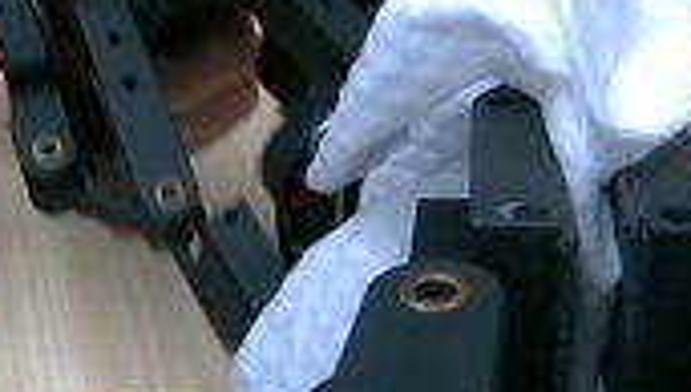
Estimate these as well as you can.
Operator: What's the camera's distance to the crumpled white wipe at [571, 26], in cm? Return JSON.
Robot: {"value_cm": 8}
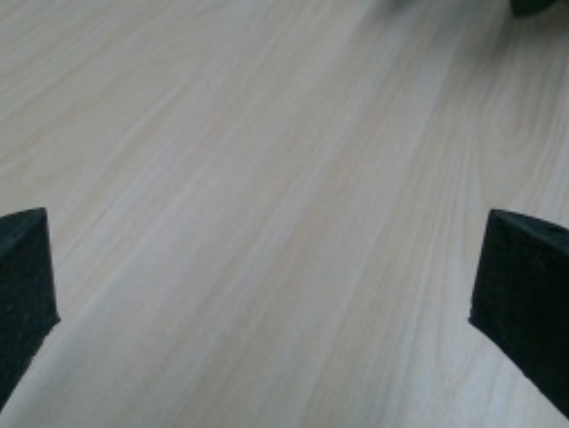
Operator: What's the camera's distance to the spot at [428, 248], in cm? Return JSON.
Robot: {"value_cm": 19}
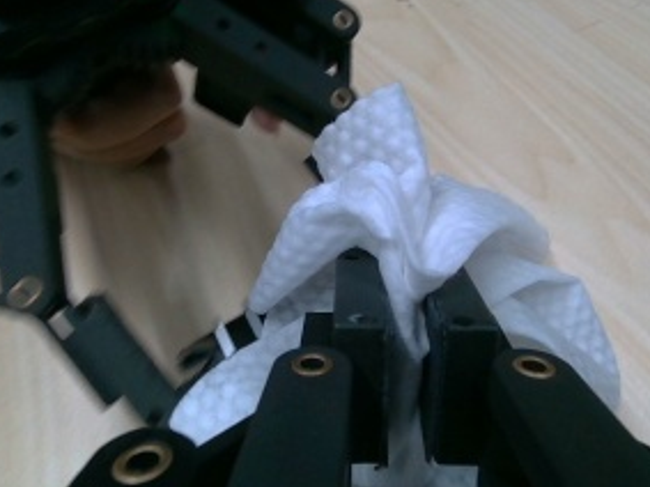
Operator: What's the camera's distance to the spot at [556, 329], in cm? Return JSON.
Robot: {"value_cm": 10}
